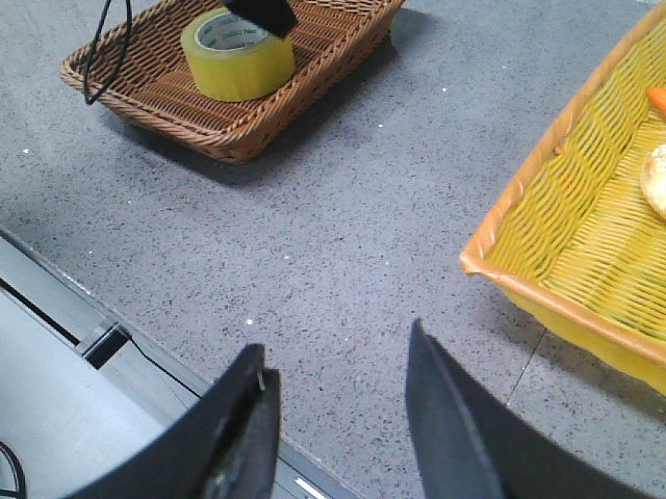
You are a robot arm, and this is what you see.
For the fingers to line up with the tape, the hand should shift 9 centimetres to the left.
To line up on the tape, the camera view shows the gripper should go up.
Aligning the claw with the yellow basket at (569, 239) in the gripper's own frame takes 17 centimetres to the right and 6 centimetres down.
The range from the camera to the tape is 50 centimetres.
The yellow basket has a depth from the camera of 37 centimetres.
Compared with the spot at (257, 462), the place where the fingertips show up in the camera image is higher.
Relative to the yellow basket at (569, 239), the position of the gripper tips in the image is lower.
